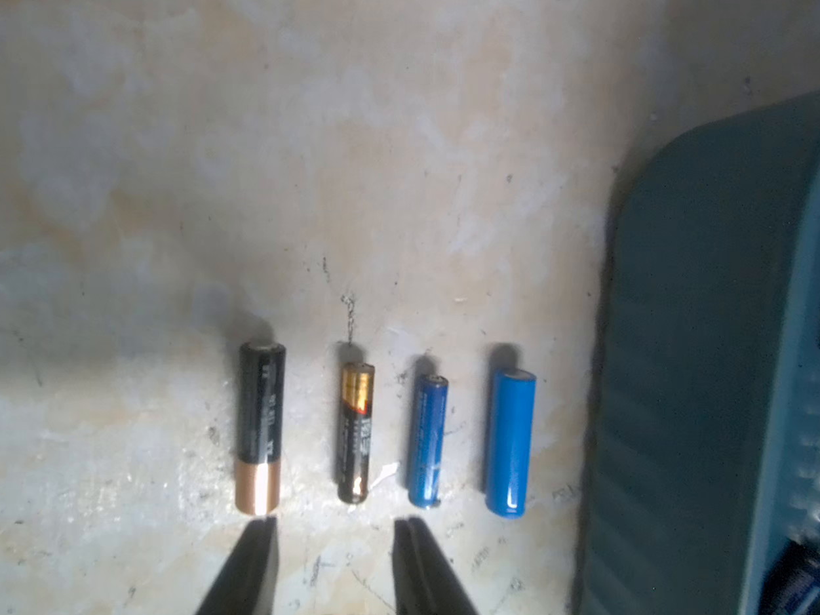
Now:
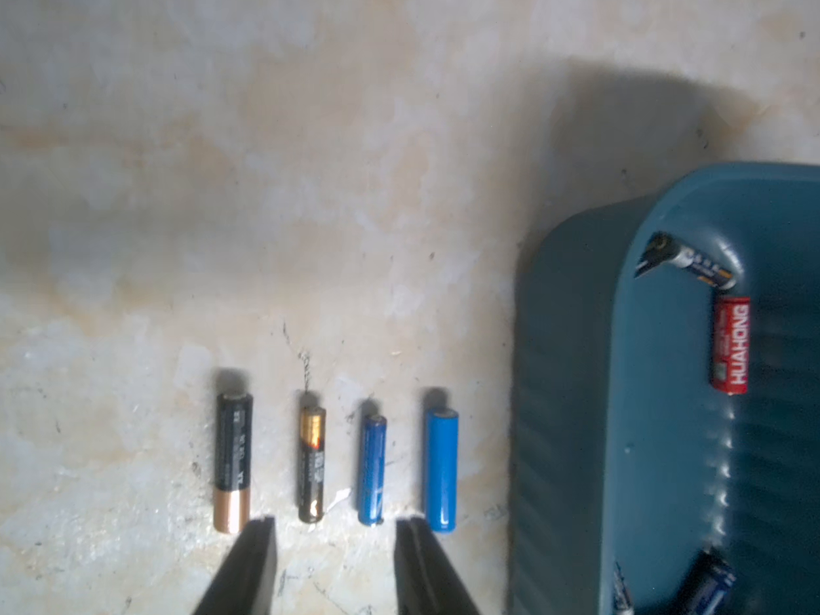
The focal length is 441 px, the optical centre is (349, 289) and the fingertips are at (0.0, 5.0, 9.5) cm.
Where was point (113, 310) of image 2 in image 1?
[107, 231]
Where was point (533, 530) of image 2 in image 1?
[621, 517]
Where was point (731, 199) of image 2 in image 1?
out of view
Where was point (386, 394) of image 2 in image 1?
[446, 349]
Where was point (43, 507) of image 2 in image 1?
[24, 478]
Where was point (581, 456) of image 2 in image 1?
[716, 431]
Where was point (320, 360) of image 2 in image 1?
[367, 305]
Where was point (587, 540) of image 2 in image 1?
[719, 538]
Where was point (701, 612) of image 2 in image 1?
[791, 610]
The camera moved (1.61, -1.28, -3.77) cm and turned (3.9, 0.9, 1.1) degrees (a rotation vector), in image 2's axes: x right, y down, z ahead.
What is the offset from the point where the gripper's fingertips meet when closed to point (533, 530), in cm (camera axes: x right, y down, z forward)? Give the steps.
Same point in image 1: (621, 517)
Lens distortion: small
With the camera's turn undone = (621, 517) rotated by (-3.9, -0.9, -1.1) degrees = (626, 549)
Disparity in x = 626 - 533 = 93 px
Pixels from centre = 626 - 349 = 277 px
Depth = (focal length * move right - pixels from centre * move ahead) / disparity = (441 * 1.61 - 277 * (-3.77)) / 93 = (710.01 - (-1044.29)) / 93 = 1754.3 / 93 = 18.9 cm
Right of the camera ~ 7.9 cm
Down from the camera ~ 9.8 cm
From the fingertips = (right, down, depth) - fingertips = (7.9, 9.8, 18.9) - (0.0, 5.0, 9.5) = (7.9, 4.8, 9.4) cm
Between the fingers? no
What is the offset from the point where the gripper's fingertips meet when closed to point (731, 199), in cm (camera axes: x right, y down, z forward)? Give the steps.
Same point in image 1: out of view, so can't triangulate
Depth ~ 19.2 cm
Right of the camera ~ 16.8 cm
Down from the camera ~ -3.7 cm
From the fingertips = (right, down, depth) - fingertips = (16.8, -3.7, 19.2) - (0.0, 5.0, 9.5) = (16.8, -8.7, 9.7) cm
Between the fingers? no
